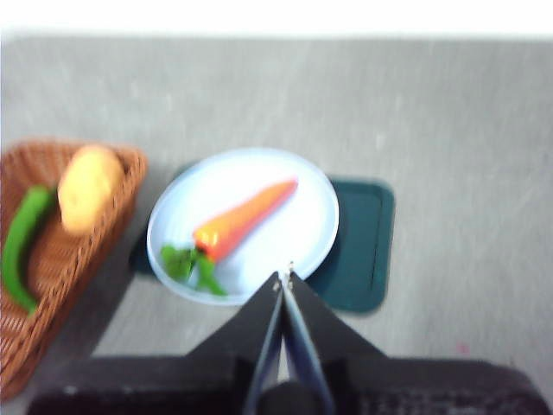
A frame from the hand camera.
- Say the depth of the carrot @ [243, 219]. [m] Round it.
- It's roughly 0.40 meters from the lens.
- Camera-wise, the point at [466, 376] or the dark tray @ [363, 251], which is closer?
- The point at [466, 376] is closer to the camera.
